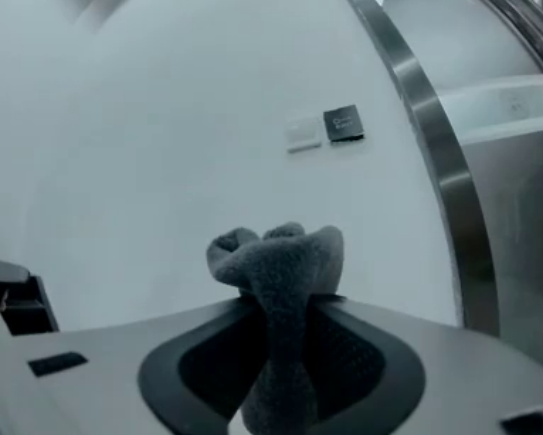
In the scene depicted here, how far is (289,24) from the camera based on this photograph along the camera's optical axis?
0.57 metres

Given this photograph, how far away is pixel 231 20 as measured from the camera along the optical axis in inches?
27.36

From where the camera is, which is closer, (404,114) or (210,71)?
(404,114)

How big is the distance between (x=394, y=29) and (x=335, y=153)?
41.3cm

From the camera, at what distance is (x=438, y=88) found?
0.51 meters

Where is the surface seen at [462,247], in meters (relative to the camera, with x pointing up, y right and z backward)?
(-0.064, 0.337, -0.301)

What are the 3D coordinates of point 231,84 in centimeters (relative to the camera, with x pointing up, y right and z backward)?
(43.3, -13.6, -61.2)

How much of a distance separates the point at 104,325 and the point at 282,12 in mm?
1407

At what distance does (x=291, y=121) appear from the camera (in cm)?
50.8

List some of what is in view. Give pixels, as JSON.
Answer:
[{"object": "dark grey fleecy cloth", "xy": [277, 250]}]

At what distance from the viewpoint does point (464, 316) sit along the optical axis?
282 millimetres

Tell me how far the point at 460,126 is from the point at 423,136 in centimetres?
32.4

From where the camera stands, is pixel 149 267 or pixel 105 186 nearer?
pixel 149 267

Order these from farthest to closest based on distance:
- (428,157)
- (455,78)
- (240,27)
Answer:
(240,27) → (455,78) → (428,157)

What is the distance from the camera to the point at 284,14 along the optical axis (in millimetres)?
593

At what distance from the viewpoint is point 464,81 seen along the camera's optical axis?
1.558ft

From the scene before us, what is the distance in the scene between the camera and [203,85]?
661 mm

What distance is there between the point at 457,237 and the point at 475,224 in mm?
44
